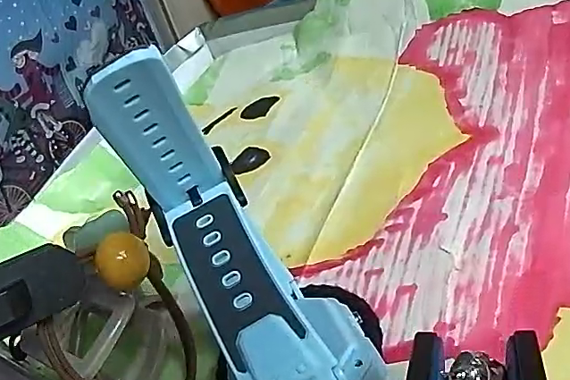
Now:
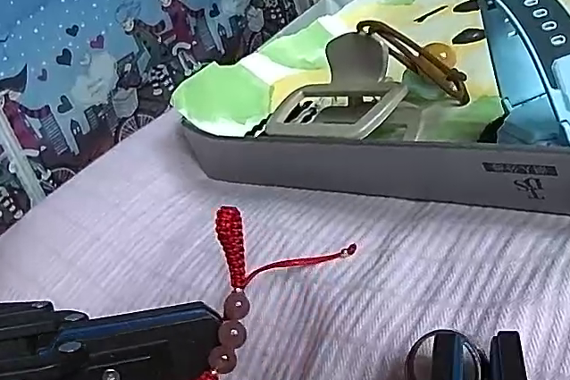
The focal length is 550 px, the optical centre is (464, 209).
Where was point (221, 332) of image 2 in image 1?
moved
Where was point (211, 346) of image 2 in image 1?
moved
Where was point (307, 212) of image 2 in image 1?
out of view
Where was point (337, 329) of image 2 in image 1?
out of view
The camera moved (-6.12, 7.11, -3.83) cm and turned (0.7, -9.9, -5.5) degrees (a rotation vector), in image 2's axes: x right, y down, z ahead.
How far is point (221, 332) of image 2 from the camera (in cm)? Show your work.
Match in image 1: it moved, so can't triangulate
Estimated depth ≈ 14.3 cm
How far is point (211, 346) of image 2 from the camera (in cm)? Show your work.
Match in image 1: it moved, so can't triangulate
Estimated depth ≈ 14.2 cm
